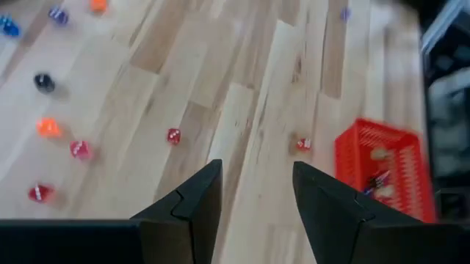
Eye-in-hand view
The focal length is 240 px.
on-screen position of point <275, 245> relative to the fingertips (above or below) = below
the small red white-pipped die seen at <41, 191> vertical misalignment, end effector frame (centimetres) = down: 6.9
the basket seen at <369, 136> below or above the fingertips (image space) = above
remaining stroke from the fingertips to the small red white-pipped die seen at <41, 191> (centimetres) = 8.8
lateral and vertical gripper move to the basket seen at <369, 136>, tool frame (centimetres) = right: 17.8; down: 6.2
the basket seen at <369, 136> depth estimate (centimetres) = 33.5
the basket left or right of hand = right
